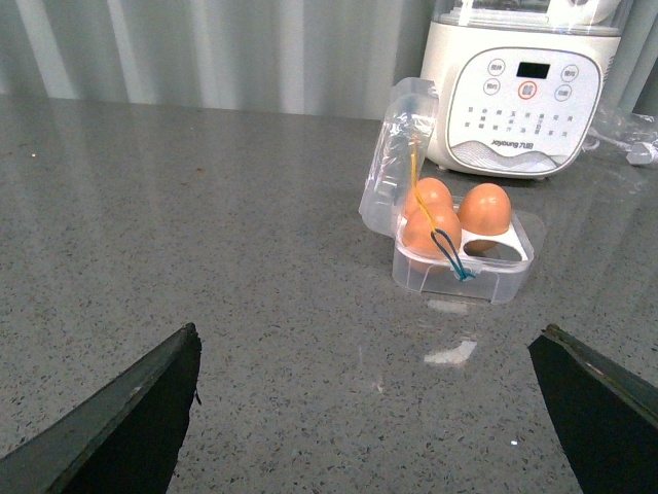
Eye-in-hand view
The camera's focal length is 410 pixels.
Q1. In image coordinates where y increases downward, which object has the bigger y value: the white appliance at pixel 517,69 or the egg at pixel 485,208? Format: JSON
A1. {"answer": "the egg"}

Q2. If this photo were turned upside down, which would then appear higher in it: the white appliance at pixel 517,69 or the egg at pixel 485,208? Format: JSON
A2. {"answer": "the egg"}

Q3. Were the egg at pixel 485,208 exchanged with an item placed at the very middle of the picture, in which direction, right or left, would the egg at pixel 485,208 be carried? Format: JSON
A3. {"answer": "left"}

